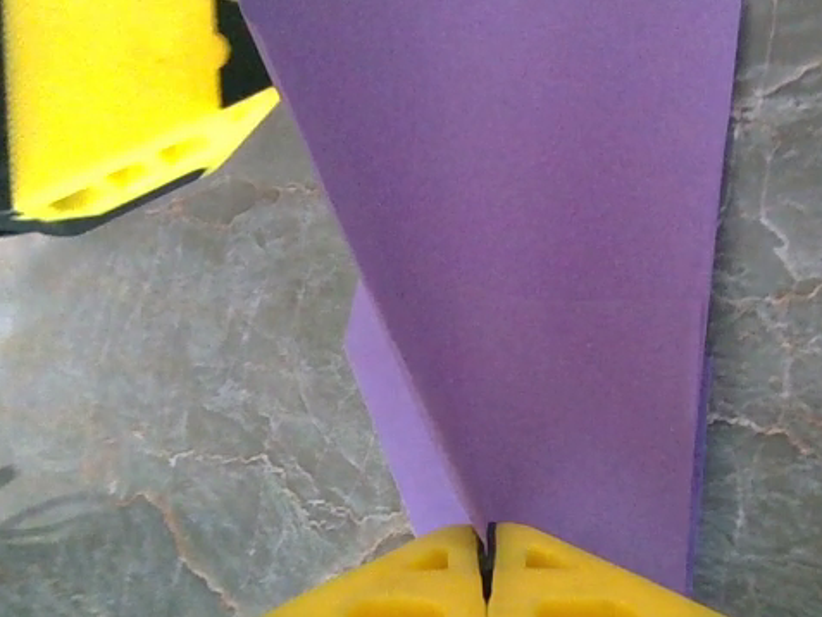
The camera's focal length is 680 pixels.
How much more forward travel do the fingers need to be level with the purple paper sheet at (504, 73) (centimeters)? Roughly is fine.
About 7 centimeters along the axis.
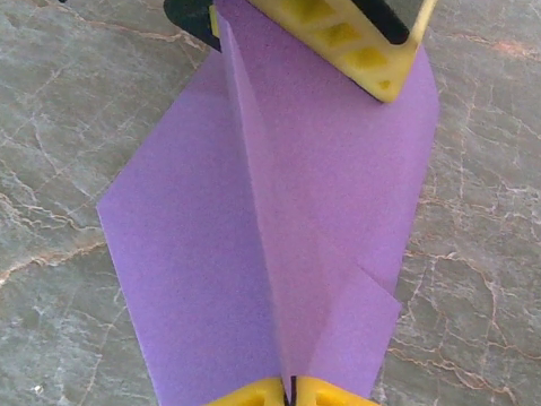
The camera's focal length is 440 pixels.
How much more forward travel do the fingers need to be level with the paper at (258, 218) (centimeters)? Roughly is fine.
About 5 centimeters along the axis.
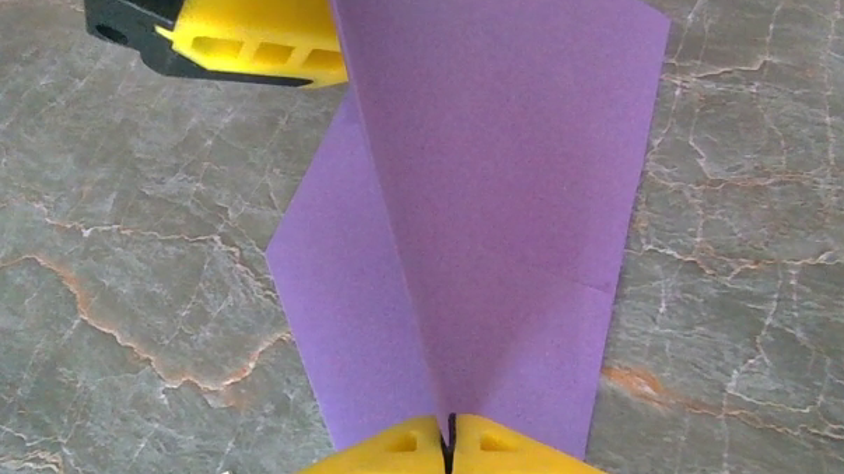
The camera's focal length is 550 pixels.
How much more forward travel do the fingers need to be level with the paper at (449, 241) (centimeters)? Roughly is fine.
About 5 centimeters along the axis.
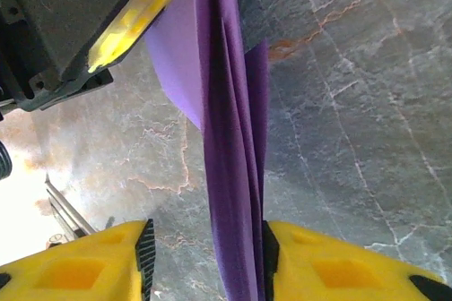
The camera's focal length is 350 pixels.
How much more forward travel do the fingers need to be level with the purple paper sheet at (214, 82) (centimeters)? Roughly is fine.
About 3 centimeters along the axis.
